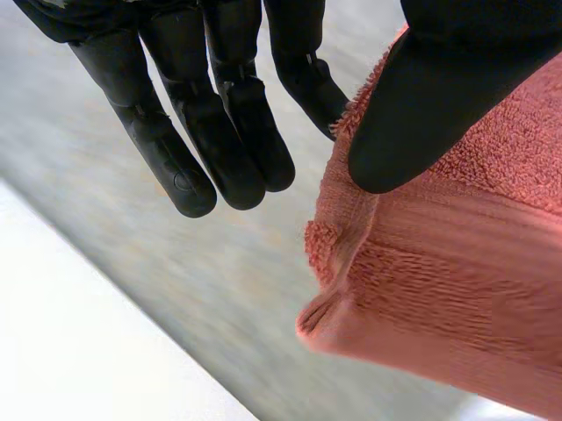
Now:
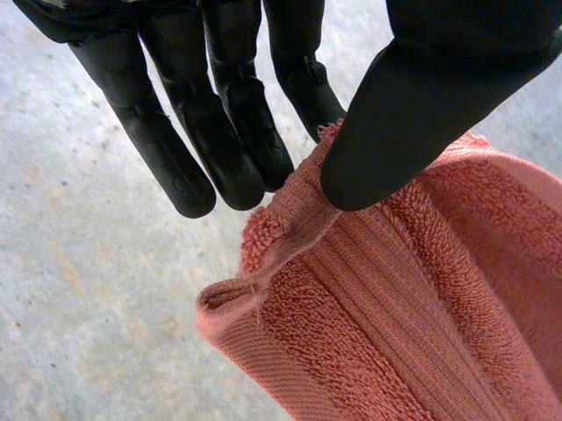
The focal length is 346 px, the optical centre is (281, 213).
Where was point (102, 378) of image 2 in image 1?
[258, 290]
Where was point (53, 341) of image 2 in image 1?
[205, 267]
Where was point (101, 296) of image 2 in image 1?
[232, 217]
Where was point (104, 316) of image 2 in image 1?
[241, 234]
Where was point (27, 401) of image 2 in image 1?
[204, 320]
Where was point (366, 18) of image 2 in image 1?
out of view
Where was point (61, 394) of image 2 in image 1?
[229, 310]
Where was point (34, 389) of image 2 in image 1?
[206, 310]
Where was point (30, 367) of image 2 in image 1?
[195, 292]
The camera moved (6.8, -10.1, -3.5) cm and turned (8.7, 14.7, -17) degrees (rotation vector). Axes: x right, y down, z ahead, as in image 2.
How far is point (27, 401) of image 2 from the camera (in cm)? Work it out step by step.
Same point in image 1: (204, 320)
Lens distortion: small
Corrected for the turn = (204, 320) rotated by (-8.7, -14.7, 17) degrees = (53, 349)
Disparity in y = 349 - 401 = -52 px
Pixels from centre = 349 - 213 = 136 px
Depth = (focal length * move down - pixels from centre * move ahead) / disparity = (346 * (-10.1) - 136 * (-3.5)) / (-52) = (-3494.6 - (-476)) / (-52) = -3018.6 / (-52) = 58.0 cm
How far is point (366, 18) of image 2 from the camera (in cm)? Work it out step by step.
Same point in image 1: out of view, so can't triangulate
Depth: about 81.5 cm
